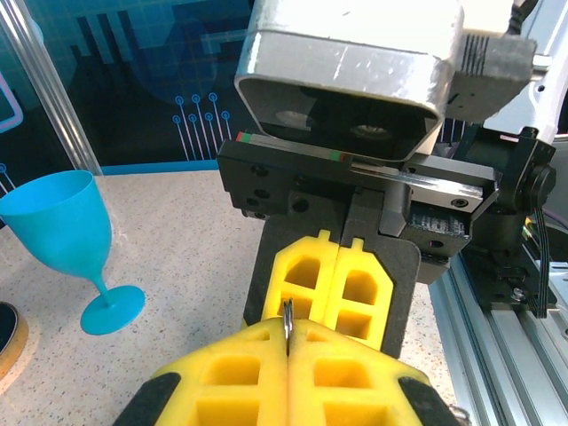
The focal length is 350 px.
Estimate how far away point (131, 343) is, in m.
0.37
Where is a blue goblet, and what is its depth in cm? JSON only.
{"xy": [56, 213], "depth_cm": 29.6}
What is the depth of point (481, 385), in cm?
28.9
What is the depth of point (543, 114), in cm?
30.5
